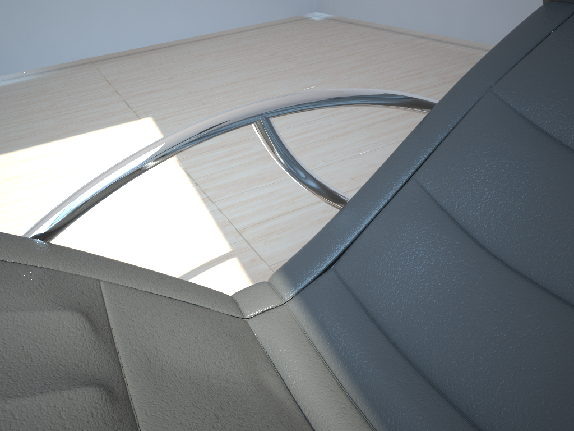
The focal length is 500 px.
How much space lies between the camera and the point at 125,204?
199cm

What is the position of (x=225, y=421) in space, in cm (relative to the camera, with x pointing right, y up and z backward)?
(-7, -24, -57)

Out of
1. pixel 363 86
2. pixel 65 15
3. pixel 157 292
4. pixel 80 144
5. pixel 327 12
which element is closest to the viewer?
pixel 157 292

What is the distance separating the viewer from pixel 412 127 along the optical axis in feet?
7.77

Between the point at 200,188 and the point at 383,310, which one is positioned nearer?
the point at 383,310

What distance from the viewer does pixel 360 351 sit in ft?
2.39

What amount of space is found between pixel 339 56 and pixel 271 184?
6.58 feet

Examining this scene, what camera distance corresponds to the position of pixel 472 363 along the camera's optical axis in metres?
0.64

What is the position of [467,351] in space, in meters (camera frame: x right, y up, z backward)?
(0.24, -0.18, -0.65)

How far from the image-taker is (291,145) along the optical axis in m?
2.34

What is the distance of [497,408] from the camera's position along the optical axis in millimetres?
596

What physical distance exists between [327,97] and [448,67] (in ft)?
8.58

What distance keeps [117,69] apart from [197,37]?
999mm

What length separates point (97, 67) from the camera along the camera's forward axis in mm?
4186

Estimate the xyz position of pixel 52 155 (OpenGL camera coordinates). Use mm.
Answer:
(-1199, 305, -2541)

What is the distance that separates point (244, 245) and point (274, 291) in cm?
81

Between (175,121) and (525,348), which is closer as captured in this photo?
(525,348)

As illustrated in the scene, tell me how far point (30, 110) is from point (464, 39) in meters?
3.02

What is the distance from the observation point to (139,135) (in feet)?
8.74

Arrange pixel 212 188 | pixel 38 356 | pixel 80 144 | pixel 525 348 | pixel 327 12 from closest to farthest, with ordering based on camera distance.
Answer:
pixel 38 356
pixel 525 348
pixel 212 188
pixel 80 144
pixel 327 12

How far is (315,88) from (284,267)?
2343 mm

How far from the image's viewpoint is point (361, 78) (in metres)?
3.13

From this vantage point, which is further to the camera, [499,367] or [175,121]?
[175,121]
